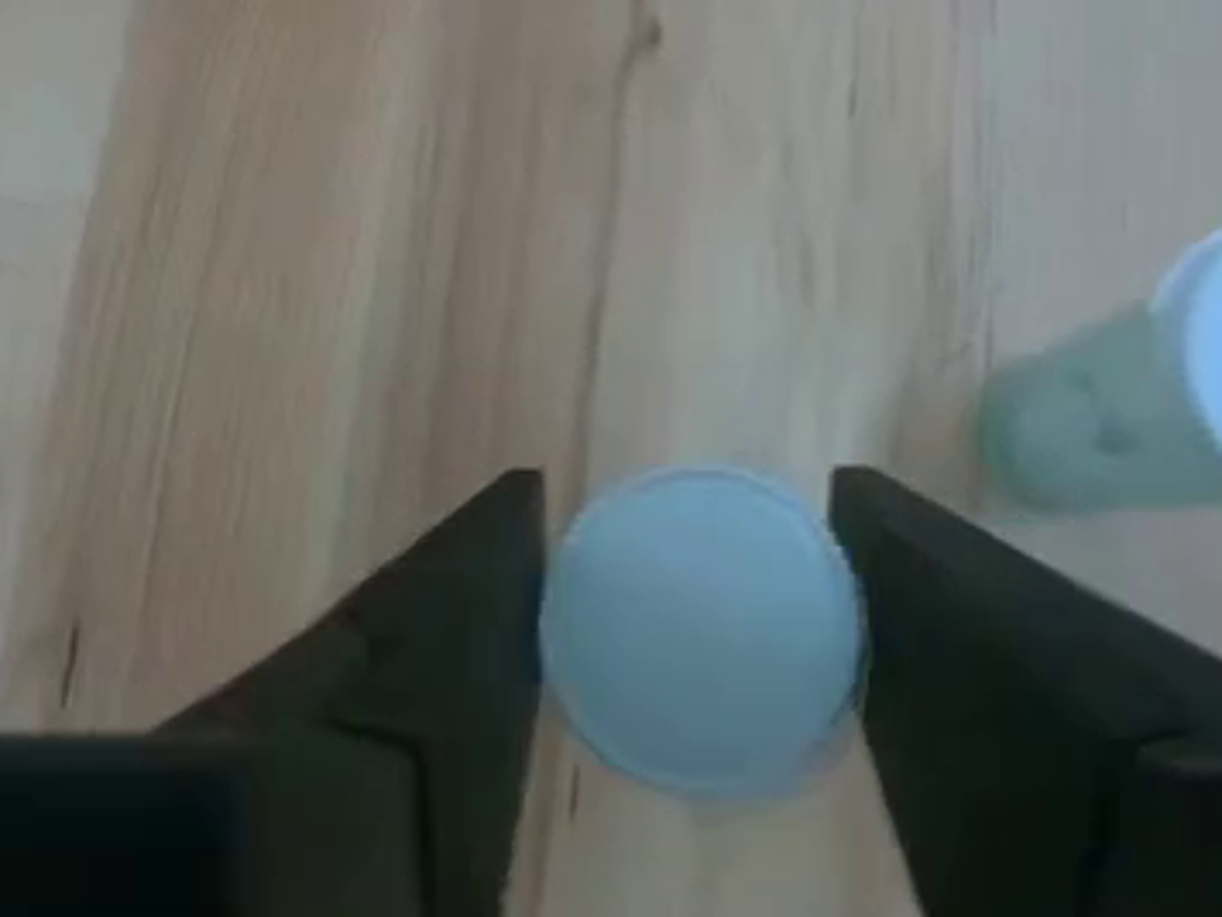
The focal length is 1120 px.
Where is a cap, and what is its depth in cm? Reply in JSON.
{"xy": [698, 599], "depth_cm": 9.0}
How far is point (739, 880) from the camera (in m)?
0.143
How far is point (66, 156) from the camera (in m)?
0.165
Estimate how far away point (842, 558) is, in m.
0.091
